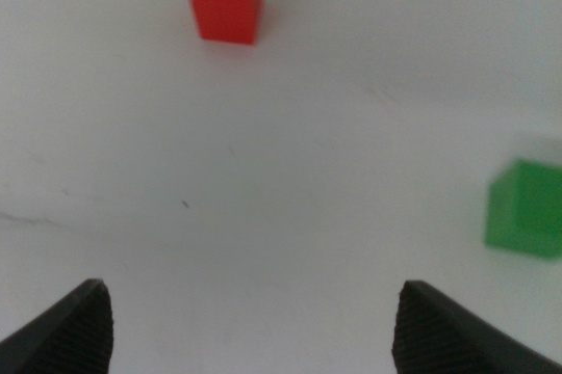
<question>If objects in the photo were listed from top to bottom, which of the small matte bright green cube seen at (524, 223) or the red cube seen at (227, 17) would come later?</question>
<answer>The small matte bright green cube.</answer>
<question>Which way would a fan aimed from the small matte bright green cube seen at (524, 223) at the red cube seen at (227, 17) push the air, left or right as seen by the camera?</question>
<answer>Left.</answer>
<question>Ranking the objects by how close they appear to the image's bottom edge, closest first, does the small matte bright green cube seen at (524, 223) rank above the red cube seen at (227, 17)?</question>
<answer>Yes.</answer>
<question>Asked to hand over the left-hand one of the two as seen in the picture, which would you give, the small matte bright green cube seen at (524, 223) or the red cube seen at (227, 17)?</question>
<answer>The red cube.</answer>
